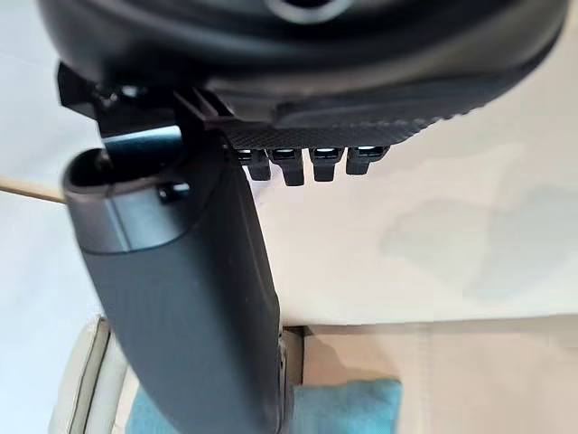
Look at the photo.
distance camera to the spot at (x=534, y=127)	5.7 inches
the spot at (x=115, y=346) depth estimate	21.7 inches
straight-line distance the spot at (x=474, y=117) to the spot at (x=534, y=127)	1.2 inches
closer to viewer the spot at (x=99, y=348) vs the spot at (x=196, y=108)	the spot at (x=196, y=108)
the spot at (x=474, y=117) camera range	6.6 inches
